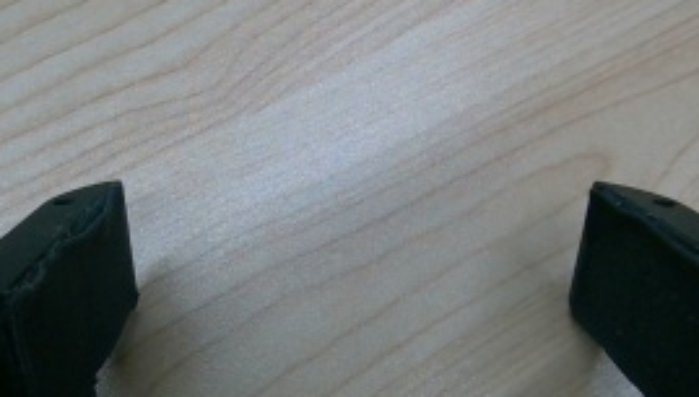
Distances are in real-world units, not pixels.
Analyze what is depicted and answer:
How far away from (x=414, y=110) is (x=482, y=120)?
14 millimetres

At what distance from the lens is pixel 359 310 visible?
0.099 meters

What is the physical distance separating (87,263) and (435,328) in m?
0.058

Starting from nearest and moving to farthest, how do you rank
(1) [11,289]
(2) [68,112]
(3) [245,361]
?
(1) [11,289] → (3) [245,361] → (2) [68,112]

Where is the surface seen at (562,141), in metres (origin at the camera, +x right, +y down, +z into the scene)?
(0.043, -0.011, 0.118)

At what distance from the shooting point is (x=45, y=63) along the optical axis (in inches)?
4.69

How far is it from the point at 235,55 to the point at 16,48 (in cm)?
4.8

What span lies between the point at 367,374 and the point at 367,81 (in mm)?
61

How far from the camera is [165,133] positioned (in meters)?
0.113

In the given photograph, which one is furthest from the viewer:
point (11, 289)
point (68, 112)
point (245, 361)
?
point (68, 112)

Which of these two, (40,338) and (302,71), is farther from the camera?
(302,71)

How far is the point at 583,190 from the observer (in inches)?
4.43

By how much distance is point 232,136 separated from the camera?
11.3 cm

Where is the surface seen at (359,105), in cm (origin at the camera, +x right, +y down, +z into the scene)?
(0.2, -1.9, 11.9)

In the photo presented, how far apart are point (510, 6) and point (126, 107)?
89 millimetres

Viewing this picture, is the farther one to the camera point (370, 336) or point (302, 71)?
point (302, 71)

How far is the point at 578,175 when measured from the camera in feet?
0.375

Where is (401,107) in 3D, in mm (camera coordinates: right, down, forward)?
(11, -19, 119)

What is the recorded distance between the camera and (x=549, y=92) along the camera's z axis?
0.404ft

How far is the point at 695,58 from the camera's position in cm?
13.0

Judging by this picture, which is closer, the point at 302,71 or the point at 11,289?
the point at 11,289

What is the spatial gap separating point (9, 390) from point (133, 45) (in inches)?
3.34

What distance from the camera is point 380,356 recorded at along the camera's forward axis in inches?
3.75
